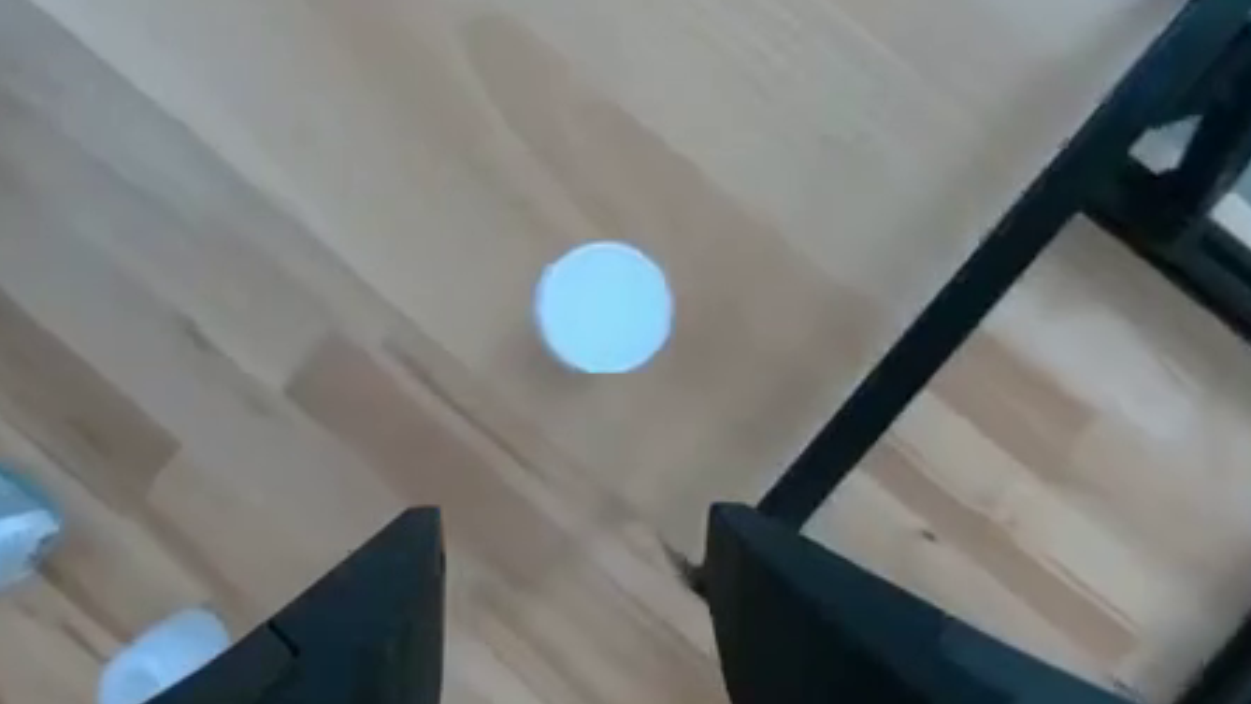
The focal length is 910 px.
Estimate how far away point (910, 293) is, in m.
0.237
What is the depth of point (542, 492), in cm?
39.9
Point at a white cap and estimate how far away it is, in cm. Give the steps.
Location: (601, 290)
Endpoints: (537, 307), (671, 307)
Apparent size = 671 - 537 = 134 px
Physical size ~ 2.7 cm
Distance from the camera = focal length * physical size / apparent size = 910 * 2.7 / 134 = 18.3 cm
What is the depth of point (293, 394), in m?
0.401
